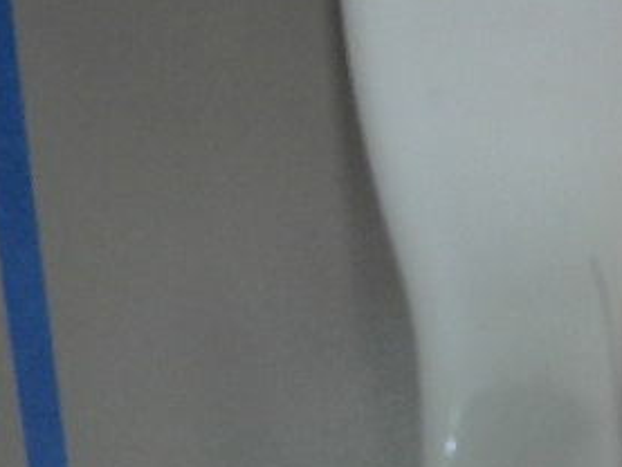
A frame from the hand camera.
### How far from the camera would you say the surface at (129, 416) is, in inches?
The surface at (129, 416) sits about 9.5 inches away.

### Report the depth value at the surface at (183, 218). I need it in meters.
0.218 meters or so.

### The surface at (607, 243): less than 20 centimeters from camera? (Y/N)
Y

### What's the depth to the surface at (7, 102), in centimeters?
21.2 centimeters, roughly.

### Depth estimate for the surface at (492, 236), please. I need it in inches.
Roughly 5.3 inches from the viewpoint.

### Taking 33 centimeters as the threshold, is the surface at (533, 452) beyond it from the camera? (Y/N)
N

